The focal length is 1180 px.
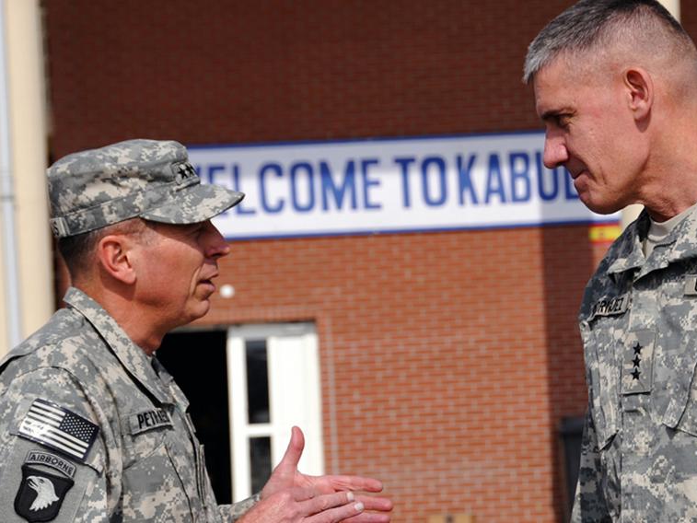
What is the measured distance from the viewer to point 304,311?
8.94 meters

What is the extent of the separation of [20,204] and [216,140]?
1983 mm

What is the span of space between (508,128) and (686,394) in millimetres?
6684

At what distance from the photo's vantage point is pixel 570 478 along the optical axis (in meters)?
8.72

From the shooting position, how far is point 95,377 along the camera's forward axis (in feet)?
8.52

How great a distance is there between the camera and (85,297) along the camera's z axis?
2815 mm

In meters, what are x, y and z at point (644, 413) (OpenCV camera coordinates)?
(0.64, 0.33, 2.55)

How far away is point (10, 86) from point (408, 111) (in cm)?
300

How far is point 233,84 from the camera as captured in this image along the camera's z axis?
8.96 metres

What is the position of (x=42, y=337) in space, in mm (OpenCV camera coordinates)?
(-680, 169, 2644)

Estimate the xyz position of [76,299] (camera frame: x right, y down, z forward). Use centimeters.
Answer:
(-64, 9, 281)

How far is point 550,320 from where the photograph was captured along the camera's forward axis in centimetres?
893

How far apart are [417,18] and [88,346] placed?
673cm

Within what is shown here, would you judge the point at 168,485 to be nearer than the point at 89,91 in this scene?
Yes

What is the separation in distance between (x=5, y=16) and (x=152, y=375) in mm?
5150

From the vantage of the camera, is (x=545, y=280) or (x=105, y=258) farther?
(x=545, y=280)

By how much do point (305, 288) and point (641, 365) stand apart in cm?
644

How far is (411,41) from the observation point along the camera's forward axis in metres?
8.97

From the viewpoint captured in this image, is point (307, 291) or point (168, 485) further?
point (307, 291)

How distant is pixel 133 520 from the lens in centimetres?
257

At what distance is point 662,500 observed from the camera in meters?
2.48
